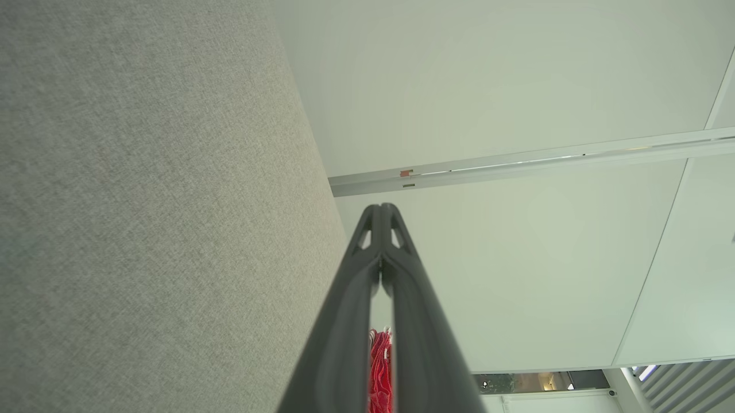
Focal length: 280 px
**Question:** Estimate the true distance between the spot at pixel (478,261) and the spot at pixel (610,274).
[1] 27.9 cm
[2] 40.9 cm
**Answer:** [2] 40.9 cm

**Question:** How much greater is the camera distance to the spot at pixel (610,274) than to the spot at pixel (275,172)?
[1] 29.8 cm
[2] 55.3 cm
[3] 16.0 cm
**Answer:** [2] 55.3 cm

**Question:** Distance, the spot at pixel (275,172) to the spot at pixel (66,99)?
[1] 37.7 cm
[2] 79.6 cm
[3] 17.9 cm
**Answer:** [3] 17.9 cm

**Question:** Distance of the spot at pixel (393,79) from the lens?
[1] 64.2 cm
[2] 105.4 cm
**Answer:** [1] 64.2 cm

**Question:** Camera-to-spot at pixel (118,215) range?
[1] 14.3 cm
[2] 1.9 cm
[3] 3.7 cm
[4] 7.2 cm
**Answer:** [1] 14.3 cm

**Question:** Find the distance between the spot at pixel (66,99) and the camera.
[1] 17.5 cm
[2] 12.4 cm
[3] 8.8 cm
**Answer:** [2] 12.4 cm

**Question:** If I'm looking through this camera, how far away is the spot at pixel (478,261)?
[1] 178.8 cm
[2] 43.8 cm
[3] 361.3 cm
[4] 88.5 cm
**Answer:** [4] 88.5 cm

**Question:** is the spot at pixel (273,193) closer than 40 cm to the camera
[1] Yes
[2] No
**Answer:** [1] Yes

